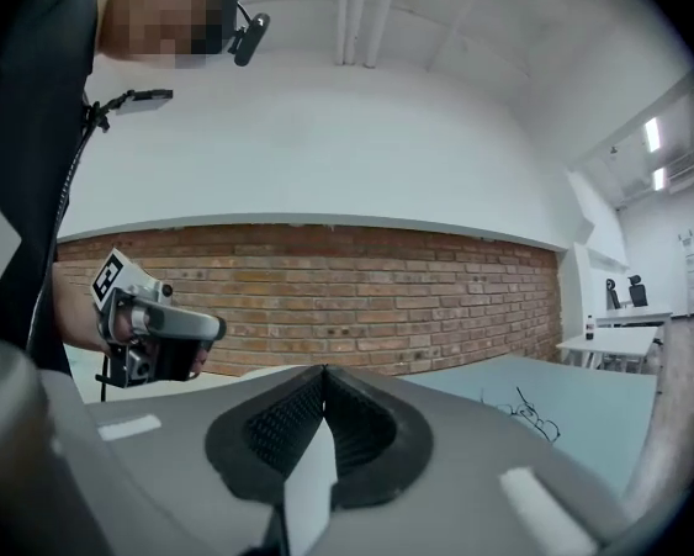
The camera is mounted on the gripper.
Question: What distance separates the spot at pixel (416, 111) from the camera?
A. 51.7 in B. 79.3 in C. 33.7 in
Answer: C.

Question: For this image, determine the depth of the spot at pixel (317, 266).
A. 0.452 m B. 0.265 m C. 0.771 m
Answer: C.

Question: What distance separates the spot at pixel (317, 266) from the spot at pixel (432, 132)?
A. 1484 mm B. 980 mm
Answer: B.

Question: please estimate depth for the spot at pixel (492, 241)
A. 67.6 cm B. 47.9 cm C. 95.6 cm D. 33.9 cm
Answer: C.

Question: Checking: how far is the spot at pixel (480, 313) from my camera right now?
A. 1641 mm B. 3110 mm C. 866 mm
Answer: C.

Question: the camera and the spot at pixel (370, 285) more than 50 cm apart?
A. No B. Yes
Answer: B.

